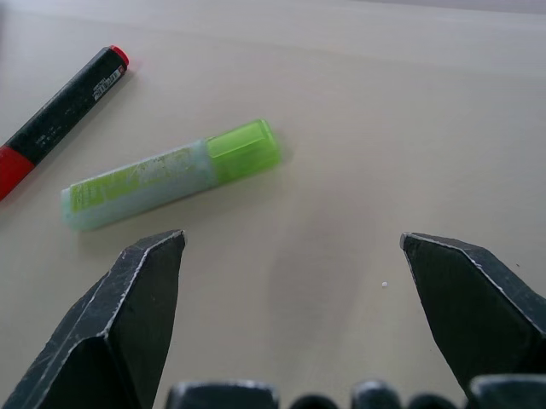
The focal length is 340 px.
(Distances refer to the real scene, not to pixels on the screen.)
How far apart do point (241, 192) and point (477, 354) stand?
0.447 ft

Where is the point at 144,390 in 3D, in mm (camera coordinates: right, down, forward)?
(-24, 37, 66)

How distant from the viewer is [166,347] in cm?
8.0

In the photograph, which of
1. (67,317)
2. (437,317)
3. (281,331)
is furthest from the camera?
(281,331)

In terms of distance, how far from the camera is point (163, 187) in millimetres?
183

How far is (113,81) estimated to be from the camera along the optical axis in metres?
0.244

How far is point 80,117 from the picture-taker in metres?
0.233

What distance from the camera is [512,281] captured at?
6.6cm

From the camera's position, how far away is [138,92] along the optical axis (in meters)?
0.242

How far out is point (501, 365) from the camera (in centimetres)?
6.3

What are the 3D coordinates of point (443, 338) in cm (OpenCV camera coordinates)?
(4.3, 3.3, 8.2)

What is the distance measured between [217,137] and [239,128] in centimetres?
1.4

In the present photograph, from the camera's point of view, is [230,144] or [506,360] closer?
[506,360]

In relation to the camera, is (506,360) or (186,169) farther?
(186,169)

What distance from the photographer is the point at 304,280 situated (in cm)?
15.3

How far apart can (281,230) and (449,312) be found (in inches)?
3.86

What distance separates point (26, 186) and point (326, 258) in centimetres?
19.6

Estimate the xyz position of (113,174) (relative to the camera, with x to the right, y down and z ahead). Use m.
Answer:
(-0.086, -0.017, 0.187)

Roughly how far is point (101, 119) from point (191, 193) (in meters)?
0.103

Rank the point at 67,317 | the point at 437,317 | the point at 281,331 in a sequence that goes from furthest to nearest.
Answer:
the point at 281,331 > the point at 437,317 > the point at 67,317

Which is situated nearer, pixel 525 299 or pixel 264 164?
pixel 525 299

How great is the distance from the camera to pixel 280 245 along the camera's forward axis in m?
0.165
